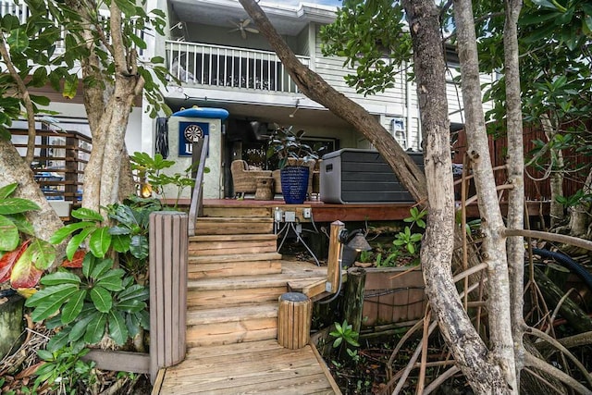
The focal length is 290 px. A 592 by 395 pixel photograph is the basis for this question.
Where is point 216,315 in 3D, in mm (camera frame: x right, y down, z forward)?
(-645, 965, 2342)

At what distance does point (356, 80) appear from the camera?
9.64ft

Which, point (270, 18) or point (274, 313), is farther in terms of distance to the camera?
point (270, 18)

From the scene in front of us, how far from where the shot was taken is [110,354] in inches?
82.1

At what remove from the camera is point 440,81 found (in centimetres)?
110

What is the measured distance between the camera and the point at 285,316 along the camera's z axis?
7.32 feet

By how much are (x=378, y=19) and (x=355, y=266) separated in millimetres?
2436

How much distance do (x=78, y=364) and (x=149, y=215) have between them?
1.12 meters

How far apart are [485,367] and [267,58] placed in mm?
7334

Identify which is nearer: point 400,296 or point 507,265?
point 507,265

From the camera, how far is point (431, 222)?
111 cm

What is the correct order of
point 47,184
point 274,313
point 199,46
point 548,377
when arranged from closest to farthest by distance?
point 548,377
point 274,313
point 47,184
point 199,46

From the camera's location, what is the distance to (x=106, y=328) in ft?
6.79

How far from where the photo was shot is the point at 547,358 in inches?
73.0

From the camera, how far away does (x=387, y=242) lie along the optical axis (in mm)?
4031

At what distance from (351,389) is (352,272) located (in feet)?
2.99

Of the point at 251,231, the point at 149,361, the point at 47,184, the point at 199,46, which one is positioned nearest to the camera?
the point at 149,361

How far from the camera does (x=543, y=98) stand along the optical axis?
74.0 inches

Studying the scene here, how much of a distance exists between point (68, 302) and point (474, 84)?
2493 millimetres

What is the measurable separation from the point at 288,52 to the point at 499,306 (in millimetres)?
1789

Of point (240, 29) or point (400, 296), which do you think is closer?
point (400, 296)

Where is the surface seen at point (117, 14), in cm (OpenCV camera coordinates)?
(-136, -139, 218)

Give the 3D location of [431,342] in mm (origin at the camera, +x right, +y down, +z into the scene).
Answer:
(1311, 1405, 2779)
